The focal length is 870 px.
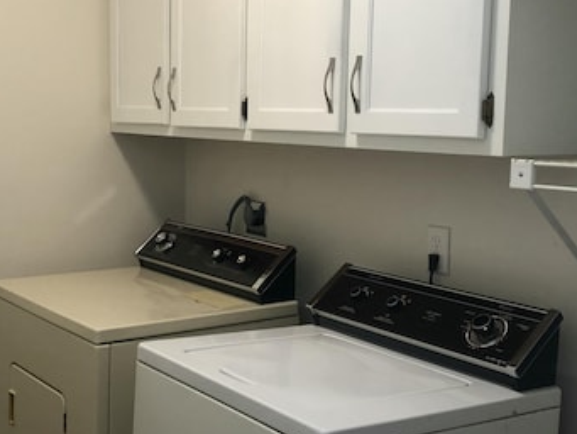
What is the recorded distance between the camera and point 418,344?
2.02 metres

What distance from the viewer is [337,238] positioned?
256 cm

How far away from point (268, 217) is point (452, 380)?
110 centimetres

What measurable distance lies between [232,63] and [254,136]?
0.71ft

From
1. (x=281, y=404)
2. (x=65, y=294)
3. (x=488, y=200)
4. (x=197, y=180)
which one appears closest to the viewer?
(x=281, y=404)

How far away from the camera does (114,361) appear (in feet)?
7.01

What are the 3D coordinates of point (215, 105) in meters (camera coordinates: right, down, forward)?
(-0.21, -0.32, 2.49)

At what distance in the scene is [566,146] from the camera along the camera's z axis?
185cm

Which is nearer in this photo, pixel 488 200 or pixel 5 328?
pixel 488 200

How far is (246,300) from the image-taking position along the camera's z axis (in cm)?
250

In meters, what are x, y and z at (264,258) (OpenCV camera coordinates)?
(-0.07, 0.12, 2.55)

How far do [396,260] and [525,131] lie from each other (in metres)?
0.69

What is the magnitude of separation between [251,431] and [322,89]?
862mm

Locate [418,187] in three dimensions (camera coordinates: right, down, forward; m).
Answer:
(0.34, -0.08, 2.30)

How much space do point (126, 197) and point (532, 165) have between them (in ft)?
5.77

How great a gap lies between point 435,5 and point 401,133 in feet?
0.91

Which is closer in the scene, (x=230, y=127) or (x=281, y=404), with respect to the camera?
(x=281, y=404)

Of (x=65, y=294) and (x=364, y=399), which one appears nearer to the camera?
(x=364, y=399)

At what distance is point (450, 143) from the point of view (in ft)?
6.02

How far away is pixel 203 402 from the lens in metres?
1.78

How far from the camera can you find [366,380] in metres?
1.83

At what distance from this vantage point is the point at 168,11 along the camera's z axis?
2.65 metres

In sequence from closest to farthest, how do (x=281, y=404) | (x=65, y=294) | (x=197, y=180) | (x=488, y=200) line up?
(x=281, y=404), (x=488, y=200), (x=65, y=294), (x=197, y=180)
